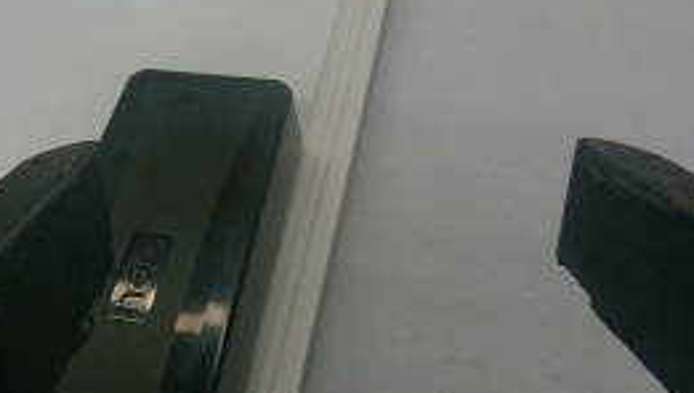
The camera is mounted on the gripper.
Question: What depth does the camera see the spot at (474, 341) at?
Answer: about 0.164 meters

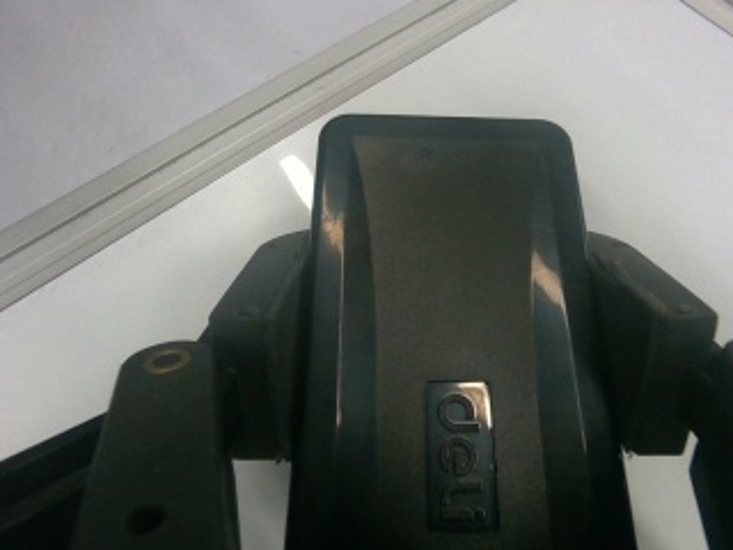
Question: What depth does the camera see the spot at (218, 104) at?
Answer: about 0.150 meters

